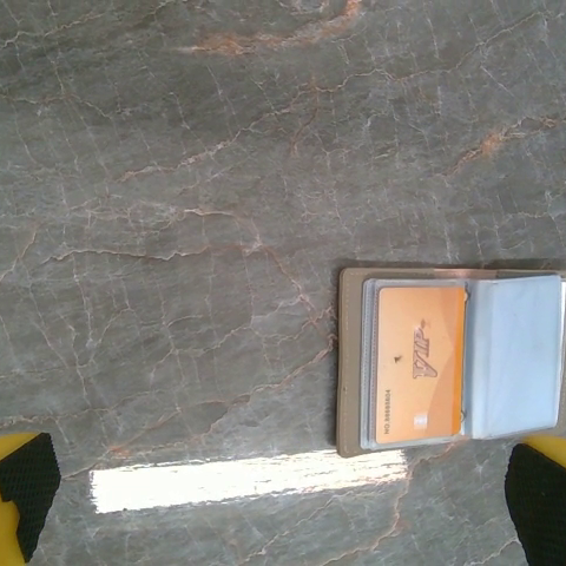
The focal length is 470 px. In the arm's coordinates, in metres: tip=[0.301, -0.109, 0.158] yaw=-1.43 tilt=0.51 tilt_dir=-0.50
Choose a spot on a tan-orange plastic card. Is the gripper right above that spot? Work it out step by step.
Tan-orange plastic card: pixel (420, 366)
Spot straight below the gripper: (193, 339)
Gap right in the image: about 0.122 m
Gap up in the image: about -0.020 m
Image right, in the arm's axes = (cos(yaw), sin(yaw)) = (cos(-1.43), sin(-1.43)) = (0.140, -0.990)
Image up, in the arm's axes = (-sin(yaw), cos(yaw)) = (0.990, 0.140)
Move = gap right * image right + gap up * image up = 0.122 * (0.140, -0.990) + (-0.020) * (0.990, 0.140) = (-0.003, -0.124) m
New position = tip + move = (0.301, -0.109) + (-0.003, -0.124) = (0.298, -0.233) m
Distance to move = sqrt((-0.003)^2 + (-0.124)^2) = 0.124 m
Lined up (within 0.02 m)? 0.124 >= 0.02, so no
